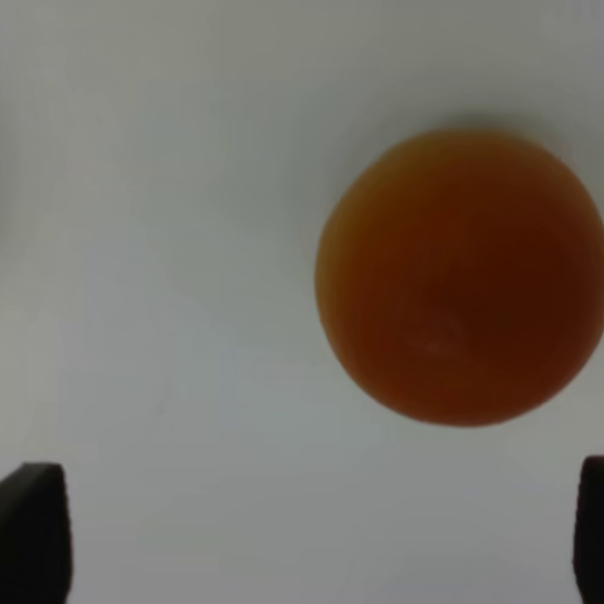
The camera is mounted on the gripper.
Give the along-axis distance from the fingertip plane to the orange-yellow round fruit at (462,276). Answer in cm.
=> About 5.4 cm.
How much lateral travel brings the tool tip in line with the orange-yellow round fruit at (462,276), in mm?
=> 31 mm to the right.
